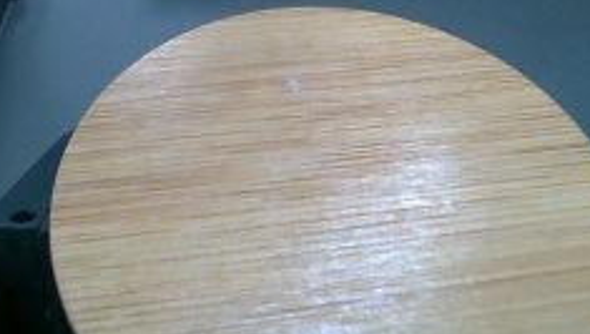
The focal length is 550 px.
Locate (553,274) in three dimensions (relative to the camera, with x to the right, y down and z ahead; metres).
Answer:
(0.030, 0.012, 0.067)

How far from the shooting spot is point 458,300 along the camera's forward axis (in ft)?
0.209

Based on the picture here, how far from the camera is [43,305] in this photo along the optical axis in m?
0.075

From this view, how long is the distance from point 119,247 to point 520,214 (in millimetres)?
50

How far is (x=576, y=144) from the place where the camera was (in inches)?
3.17

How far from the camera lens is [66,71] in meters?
0.200

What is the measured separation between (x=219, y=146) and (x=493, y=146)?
0.038 m

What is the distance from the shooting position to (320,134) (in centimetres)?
7.7

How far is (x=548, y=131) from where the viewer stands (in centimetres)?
8.1

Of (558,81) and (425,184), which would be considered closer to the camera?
(425,184)

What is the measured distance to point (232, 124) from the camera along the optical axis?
3.02 inches

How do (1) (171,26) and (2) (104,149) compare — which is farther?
(1) (171,26)

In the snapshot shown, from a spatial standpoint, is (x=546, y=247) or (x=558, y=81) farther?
(x=558, y=81)

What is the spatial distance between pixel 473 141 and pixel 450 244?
0.058 ft

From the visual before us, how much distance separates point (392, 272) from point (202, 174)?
27mm

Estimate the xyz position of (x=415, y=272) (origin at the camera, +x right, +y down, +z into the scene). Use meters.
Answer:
(0.014, 0.012, 0.065)

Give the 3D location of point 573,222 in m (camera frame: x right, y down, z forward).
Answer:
(0.035, 0.007, 0.072)

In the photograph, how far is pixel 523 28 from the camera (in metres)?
0.229

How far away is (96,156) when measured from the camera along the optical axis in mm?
72

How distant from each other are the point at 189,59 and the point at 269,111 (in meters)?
0.017
